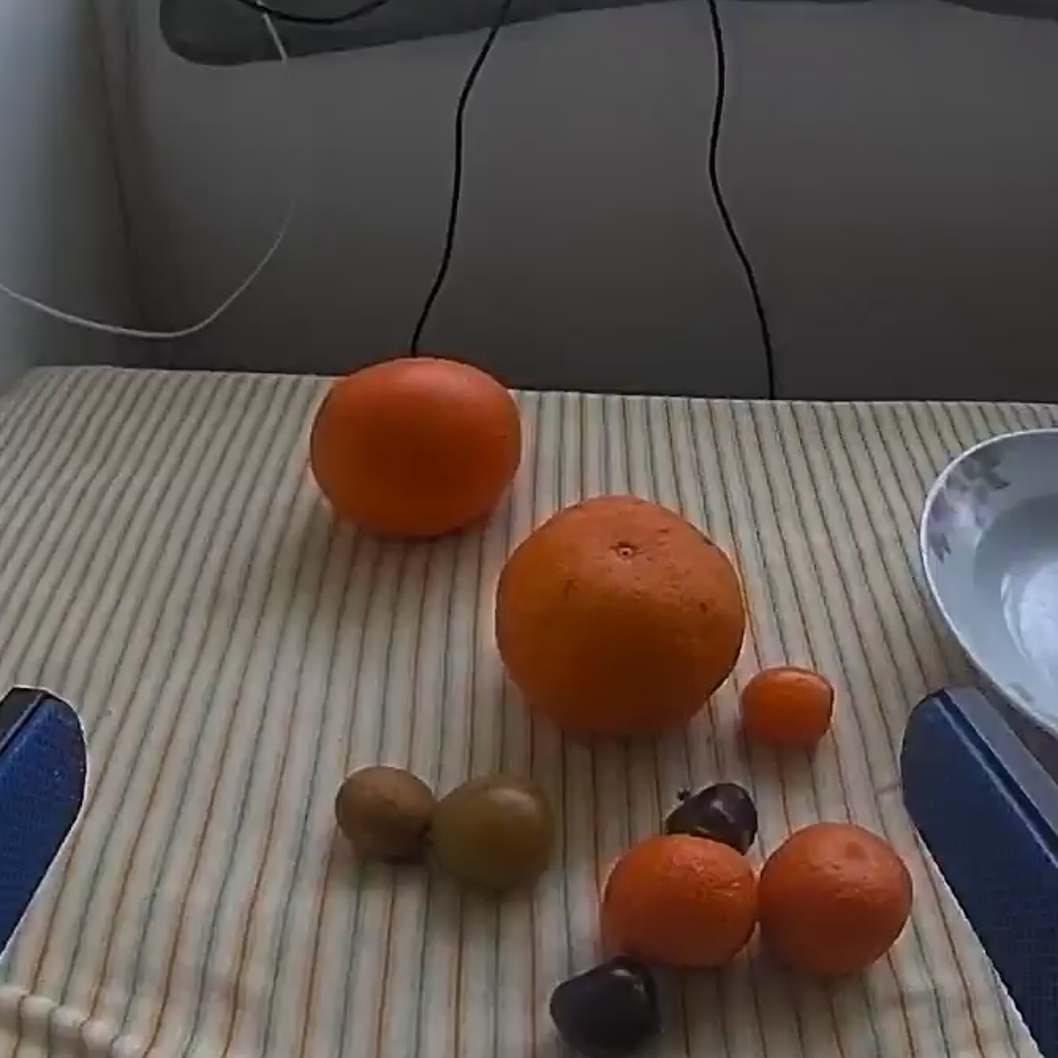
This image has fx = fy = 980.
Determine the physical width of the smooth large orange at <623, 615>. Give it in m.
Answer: 0.071 m
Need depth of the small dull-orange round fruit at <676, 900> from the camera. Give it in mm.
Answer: 200 mm
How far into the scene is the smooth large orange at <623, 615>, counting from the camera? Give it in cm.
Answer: 25.4 cm
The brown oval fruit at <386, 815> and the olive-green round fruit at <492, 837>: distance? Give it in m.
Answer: 0.030 m
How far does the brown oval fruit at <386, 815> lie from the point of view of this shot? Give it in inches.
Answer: 9.4 in
